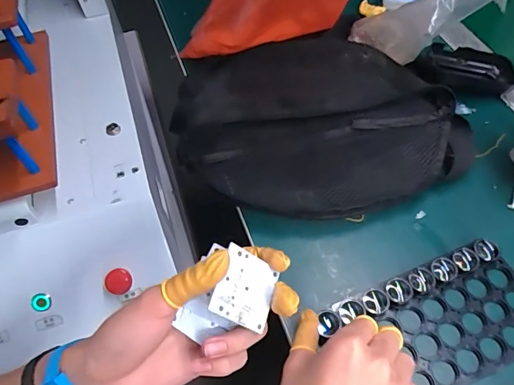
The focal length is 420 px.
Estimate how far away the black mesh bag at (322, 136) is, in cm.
46.9
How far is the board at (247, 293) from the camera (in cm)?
26.8
